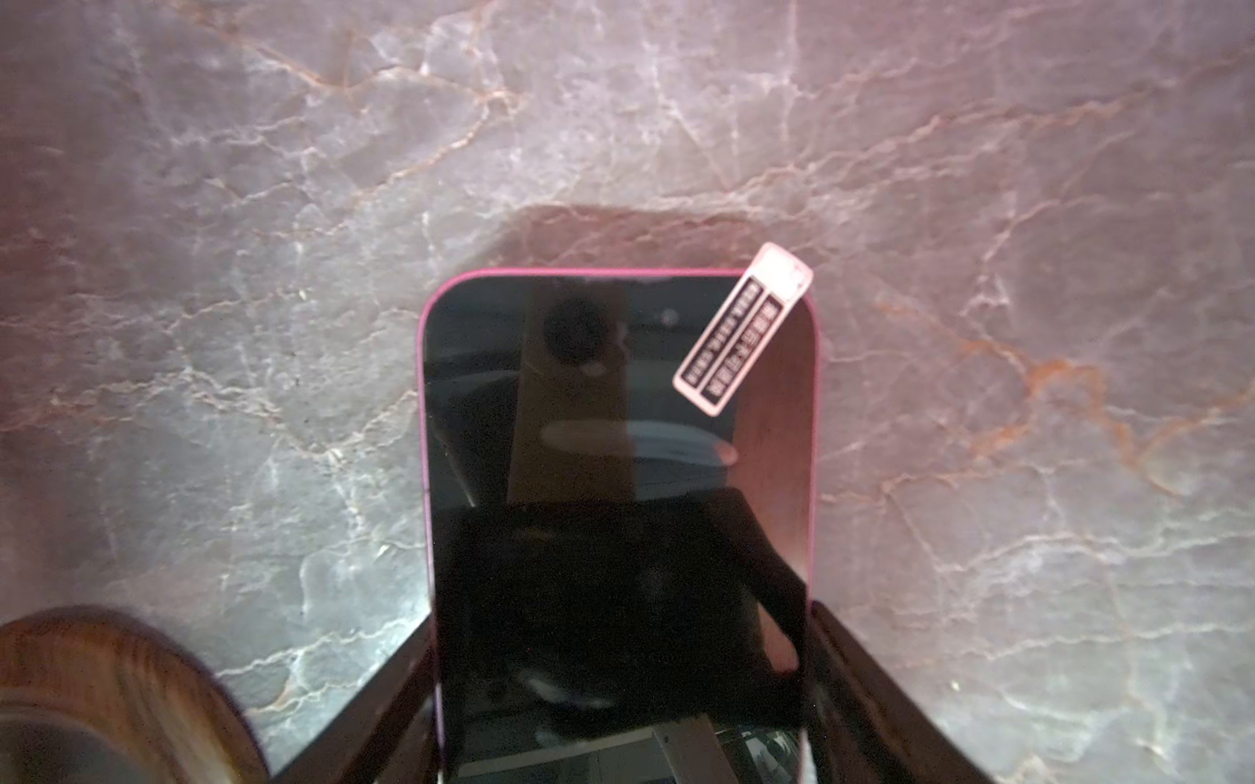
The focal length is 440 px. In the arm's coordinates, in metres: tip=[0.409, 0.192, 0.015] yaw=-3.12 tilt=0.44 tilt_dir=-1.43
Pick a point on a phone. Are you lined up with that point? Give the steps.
Phone: pixel (621, 510)
Where the gripper would land: (615, 624)
Error right in the picture ≈ 0.002 m
Error up in the picture ≈ 0.028 m
Picture right, in the arm's axes = (cos(yaw), sin(yaw)) = (cos(-3.12), sin(-3.12)) = (-1.000, -0.022)
Picture up, in the arm's axes = (-sin(yaw), cos(yaw)) = (0.022, -1.000)
Move = error right × picture right + error up × picture up = 0.002 × (-1.000, -0.022) + 0.028 × (0.022, -1.000) = (-0.001, -0.028) m
Goal = tip + move = (0.409, 0.192) + (-0.001, -0.028) = (0.408, 0.164) m
Length of the move = √((-0.001)² + (-0.028)²) = 0.028 m
Lined up (within 0.02 m)? 0.028 ≥ 0.02, so no
